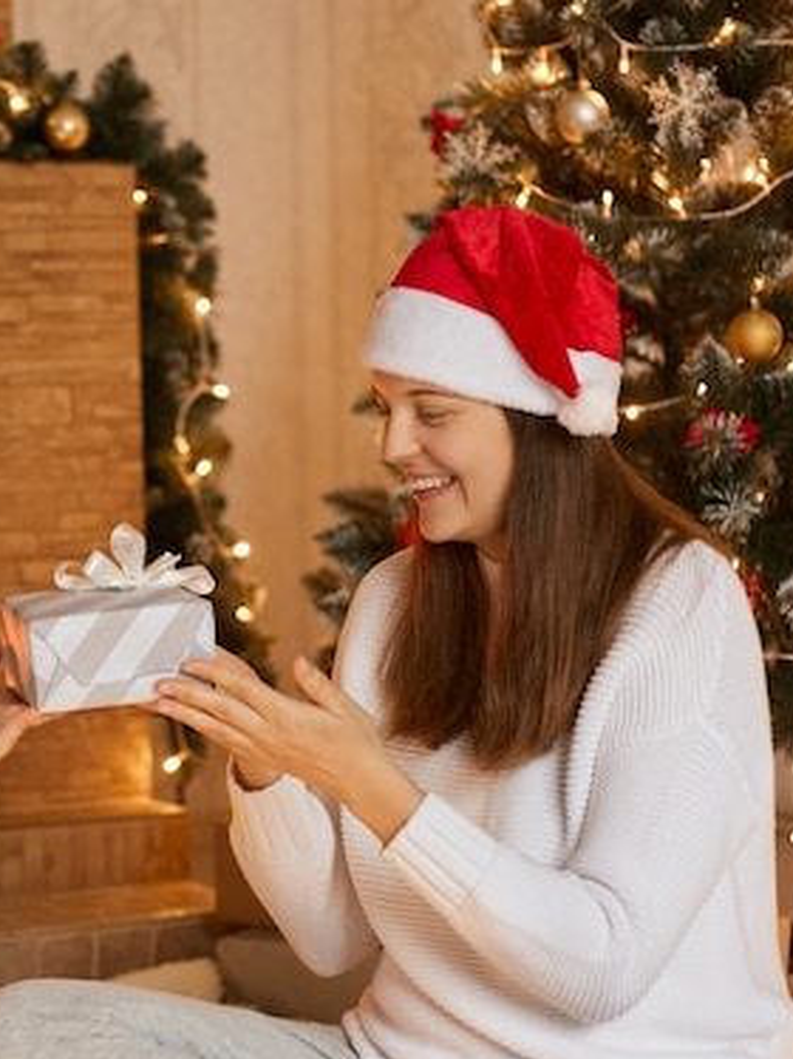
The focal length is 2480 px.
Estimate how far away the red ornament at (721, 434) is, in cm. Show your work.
Edge pixels: (688, 428), (758, 434)
Actual size ≈ 9.5 cm
Size in the image = √((758 − 688)² + (434 − 428)²) = 70 px
Distance = focal length × actual size ÷ size in the image = 2480 × 9.5 ÷ 70 = 336.6 cm
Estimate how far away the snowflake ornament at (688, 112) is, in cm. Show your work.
Edge pixels: (649, 105), (742, 105)
Actual size ≈ 12.8 cm
Size in the image = 742 − 649 = 93 px
Distance = focal length × actual size ÷ size in the image = 2480 × 12.8 ÷ 93 = 341.3 cm
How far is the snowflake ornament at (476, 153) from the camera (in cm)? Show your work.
Edge pixels: (445, 150), (519, 150)
Actual size ≈ 10.8 cm
Size in the image = 519 − 445 = 74 px
Distance = focal length × actual size ÷ size in the image = 2480 × 10.8 ÷ 74 = 361.9 cm
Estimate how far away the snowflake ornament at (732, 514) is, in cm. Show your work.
Edge pixels: (701, 512), (763, 512)
Actual size ≈ 8.5 cm
Size in the image = 763 − 701 = 62 px
Distance = focal length × actual size ÷ size in the image = 2480 × 8.5 ÷ 62 = 340.0 cm
